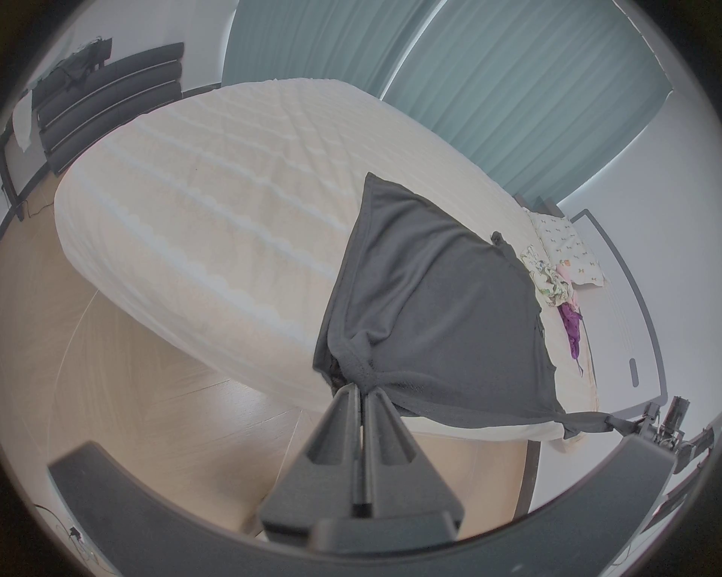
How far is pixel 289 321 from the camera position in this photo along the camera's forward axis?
0.586ft

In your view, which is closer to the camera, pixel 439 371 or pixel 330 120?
pixel 439 371

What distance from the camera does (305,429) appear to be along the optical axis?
489 millimetres

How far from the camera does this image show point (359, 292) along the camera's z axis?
0.702 ft

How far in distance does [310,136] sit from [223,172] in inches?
8.65

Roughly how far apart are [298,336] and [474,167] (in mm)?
1361

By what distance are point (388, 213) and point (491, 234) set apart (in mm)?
418

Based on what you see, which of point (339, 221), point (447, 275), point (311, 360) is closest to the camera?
point (311, 360)

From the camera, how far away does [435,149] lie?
2.413 ft

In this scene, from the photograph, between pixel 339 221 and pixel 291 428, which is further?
pixel 291 428

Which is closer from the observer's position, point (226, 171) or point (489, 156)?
point (226, 171)

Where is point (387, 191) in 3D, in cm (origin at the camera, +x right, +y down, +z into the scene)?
(4.9, -18.1, 33.7)

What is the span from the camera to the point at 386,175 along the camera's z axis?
38.6 cm

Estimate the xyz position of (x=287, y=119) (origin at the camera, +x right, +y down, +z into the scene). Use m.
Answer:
(-0.169, -0.391, 0.344)

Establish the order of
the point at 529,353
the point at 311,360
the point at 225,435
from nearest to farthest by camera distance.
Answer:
the point at 311,360
the point at 529,353
the point at 225,435

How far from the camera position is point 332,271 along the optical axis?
0.223 meters

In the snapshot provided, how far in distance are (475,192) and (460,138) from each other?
994 mm

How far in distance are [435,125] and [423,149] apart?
36.97 inches

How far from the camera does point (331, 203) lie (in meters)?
0.274

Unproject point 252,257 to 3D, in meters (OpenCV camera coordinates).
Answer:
(-0.113, -0.033, 0.186)

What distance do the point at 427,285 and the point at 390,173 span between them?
0.292 m

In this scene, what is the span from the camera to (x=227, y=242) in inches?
7.10

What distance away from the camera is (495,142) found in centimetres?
110.5
